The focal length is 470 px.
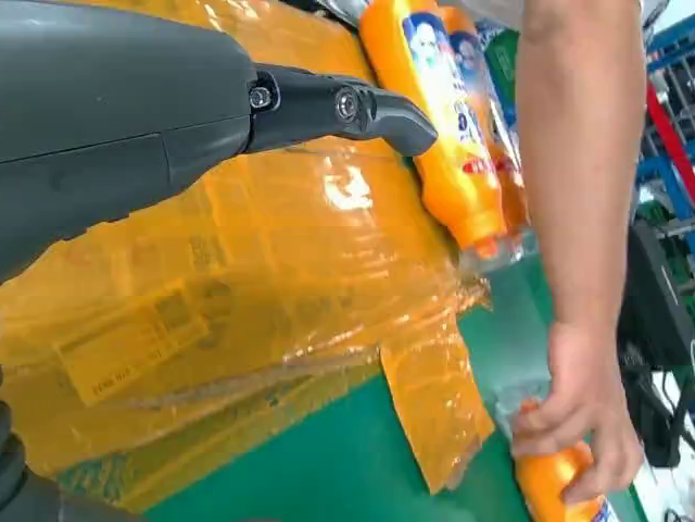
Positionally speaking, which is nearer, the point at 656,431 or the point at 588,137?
the point at 588,137

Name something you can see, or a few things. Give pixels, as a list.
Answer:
- yellow sheet (228, 295)

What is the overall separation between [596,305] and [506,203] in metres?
0.136

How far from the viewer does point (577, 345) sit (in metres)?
0.387

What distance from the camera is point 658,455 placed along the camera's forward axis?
70.9 cm

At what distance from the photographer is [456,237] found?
47.1cm

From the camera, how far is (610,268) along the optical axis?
37.8 cm

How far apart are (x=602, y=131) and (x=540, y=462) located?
0.908 ft

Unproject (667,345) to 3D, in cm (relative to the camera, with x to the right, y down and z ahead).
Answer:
(50.4, 13.4, 76.4)

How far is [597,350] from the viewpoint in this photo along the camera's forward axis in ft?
1.267

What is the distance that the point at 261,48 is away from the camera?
36.0 centimetres

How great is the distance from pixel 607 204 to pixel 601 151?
4.1 cm

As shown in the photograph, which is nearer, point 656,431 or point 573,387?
point 573,387

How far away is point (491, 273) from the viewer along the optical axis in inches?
21.48

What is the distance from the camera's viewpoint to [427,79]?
1.478ft

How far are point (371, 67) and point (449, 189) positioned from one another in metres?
0.157

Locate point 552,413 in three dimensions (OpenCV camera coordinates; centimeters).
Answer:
(16.8, 12.6, 39.2)
